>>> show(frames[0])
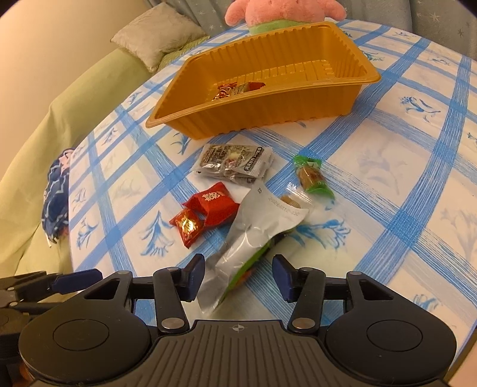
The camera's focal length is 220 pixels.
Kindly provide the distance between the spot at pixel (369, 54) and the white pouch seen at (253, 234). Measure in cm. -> 39.3 cm
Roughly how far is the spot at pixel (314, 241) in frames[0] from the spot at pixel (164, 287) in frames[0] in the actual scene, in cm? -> 13.0 cm
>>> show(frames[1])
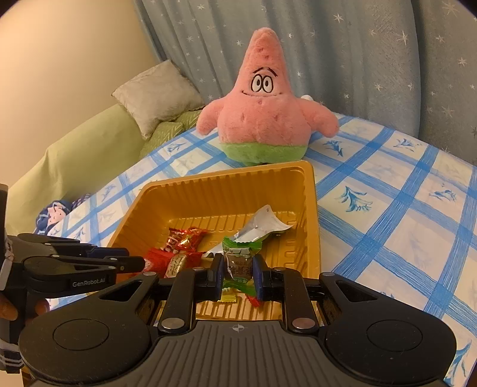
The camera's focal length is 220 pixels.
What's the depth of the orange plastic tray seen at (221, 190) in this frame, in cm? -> 32.4 cm
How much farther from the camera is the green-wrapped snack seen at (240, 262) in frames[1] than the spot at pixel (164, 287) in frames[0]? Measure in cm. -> 6.1 cm
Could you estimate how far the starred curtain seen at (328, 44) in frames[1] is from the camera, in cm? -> 48.0 cm
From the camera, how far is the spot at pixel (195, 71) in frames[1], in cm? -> 105.8 cm
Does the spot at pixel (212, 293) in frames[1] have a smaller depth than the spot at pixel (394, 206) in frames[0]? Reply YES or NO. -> YES
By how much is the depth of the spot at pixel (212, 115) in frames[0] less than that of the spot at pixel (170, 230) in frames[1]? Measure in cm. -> 9.0 cm
